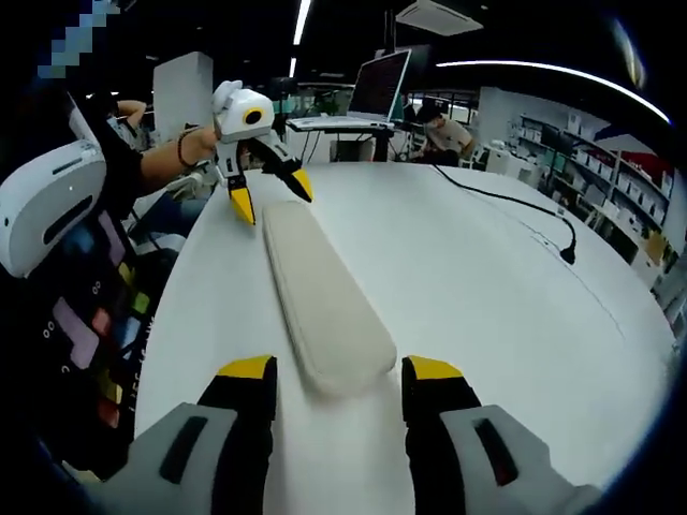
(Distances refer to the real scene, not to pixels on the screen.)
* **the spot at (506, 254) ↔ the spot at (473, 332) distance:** 6.8 inches.
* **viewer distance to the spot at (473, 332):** 6.4 inches.
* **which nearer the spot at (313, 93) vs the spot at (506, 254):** The spot at (506, 254).
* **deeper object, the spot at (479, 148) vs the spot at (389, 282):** The spot at (479, 148).
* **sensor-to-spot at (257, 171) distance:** 20.8 inches.
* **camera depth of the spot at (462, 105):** 161.4 inches.
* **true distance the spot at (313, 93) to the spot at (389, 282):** 208.0 inches.
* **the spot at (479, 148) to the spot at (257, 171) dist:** 134.5 inches.
